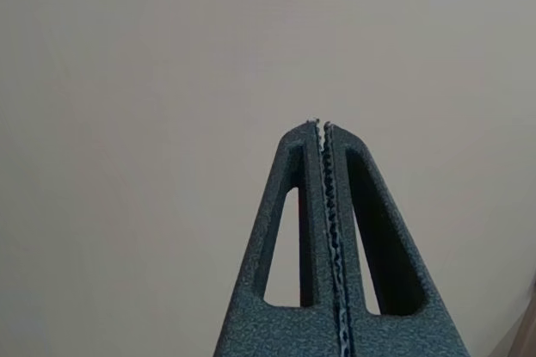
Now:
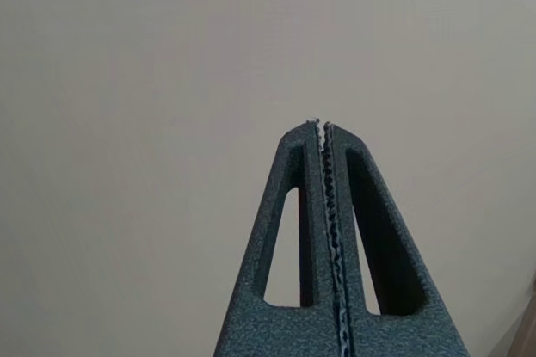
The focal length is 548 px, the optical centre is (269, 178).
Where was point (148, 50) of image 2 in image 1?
[148, 51]
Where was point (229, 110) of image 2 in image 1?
[228, 111]
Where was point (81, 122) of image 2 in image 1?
[81, 123]
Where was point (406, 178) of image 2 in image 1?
[406, 179]
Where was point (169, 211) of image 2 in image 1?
[169, 212]
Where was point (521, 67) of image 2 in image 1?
[521, 68]
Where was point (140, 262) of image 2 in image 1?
[140, 263]
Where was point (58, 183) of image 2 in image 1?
[57, 184]
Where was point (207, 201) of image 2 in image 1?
[207, 202]
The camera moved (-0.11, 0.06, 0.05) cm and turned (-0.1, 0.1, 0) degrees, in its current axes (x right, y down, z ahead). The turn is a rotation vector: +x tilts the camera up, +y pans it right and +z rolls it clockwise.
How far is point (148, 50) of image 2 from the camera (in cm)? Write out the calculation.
Same point in image 1: (148, 51)
Lens distortion: small
Without the rotation = (148, 51) rotated by (0.1, -0.1, 0) degrees = (147, 50)
Parallax in x = 147 - 148 = -1 px, too small to triangulate
Depth by eye: about 57.6 cm
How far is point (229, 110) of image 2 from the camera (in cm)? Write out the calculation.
Same point in image 1: (228, 111)
Lens distortion: small
Without the rotation = (228, 111) rotated by (0.1, -0.1, 0) degrees = (227, 110)
Parallax in x = 227 - 229 = -2 px, too small to triangulate
Depth by eye: about 62.6 cm
